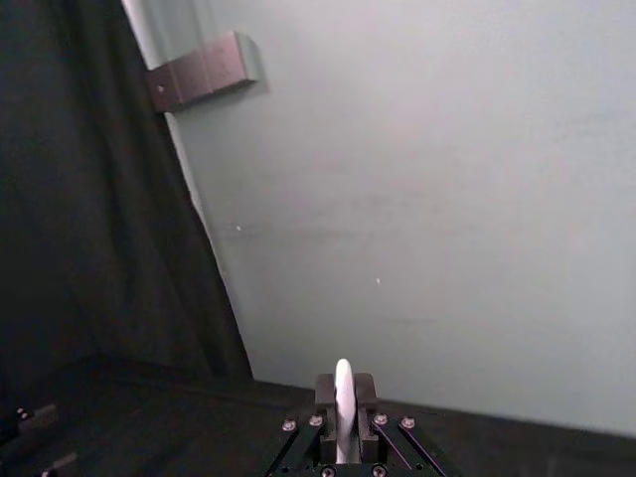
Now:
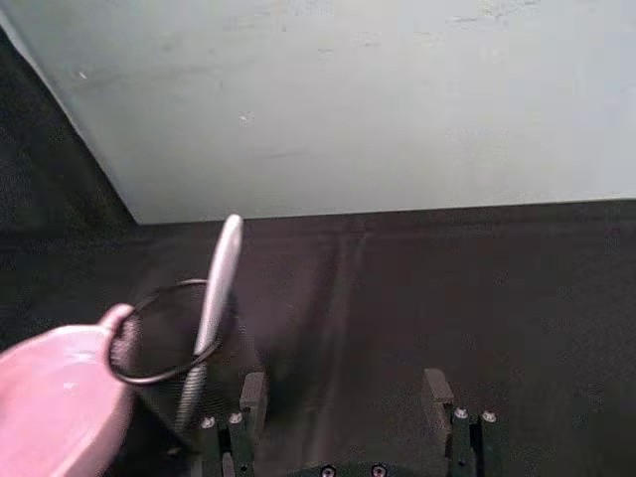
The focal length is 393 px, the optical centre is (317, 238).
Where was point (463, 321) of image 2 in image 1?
out of view
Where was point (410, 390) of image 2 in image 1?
out of view
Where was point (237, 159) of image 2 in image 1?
[364, 318]
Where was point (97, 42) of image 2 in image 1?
[259, 203]
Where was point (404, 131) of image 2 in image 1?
[557, 316]
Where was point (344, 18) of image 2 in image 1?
[497, 204]
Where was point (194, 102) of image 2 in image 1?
[333, 261]
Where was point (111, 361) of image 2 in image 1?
out of view
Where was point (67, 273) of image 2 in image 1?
[200, 428]
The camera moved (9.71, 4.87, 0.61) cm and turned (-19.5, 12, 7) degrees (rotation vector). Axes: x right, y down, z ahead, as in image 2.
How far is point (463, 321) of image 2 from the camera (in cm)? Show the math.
In image 1: out of view, so can't triangulate
Depth by eye ~ 33.0 cm
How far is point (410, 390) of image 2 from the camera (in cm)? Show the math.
In image 1: out of view, so can't triangulate
Depth by eye ~ 29.9 cm
